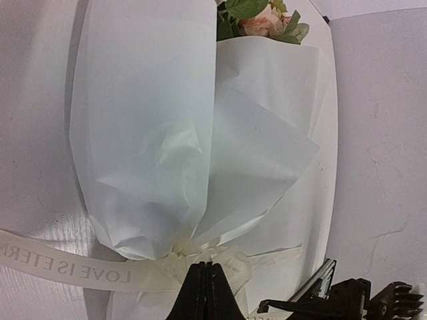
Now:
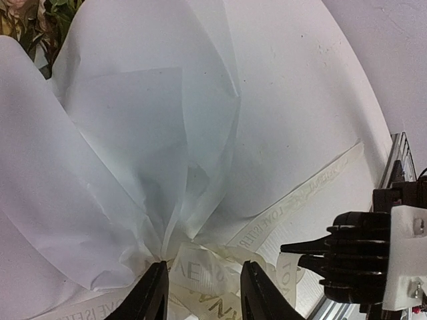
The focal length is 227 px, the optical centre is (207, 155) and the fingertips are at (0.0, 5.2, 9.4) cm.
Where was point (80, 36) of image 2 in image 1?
[245, 58]
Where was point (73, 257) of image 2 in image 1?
[127, 209]
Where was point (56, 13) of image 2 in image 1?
[223, 16]
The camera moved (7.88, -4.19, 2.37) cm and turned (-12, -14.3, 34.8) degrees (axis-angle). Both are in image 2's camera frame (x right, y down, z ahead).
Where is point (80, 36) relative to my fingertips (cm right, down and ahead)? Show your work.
In image 1: (245, 58)
Lens distortion: too large to triangulate
Estimated depth ≈ 10.4 cm
Right of the camera ≈ -7.3 cm
Down from the camera ≈ -6.9 cm
Offset = (right, down, depth) − fingertips = (-7.3, -6.9, 10.4) − (0.0, 5.2, 9.4) = (-7.3, -12.1, 1.0) cm
Would closing now pinch that exact spot? no
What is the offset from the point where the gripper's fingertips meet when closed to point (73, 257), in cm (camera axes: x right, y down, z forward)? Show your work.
In image 1: (127, 209)
Lens distortion: too large to triangulate
Estimated depth ≈ 10.5 cm
Right of the camera ≈ -7.7 cm
Down from the camera ≈ 5.8 cm
Offset = (right, down, depth) − fingertips = (-7.7, 5.8, 10.5) − (0.0, 5.2, 9.4) = (-7.7, 0.6, 1.1) cm
Would closing now pinch that exact spot? no
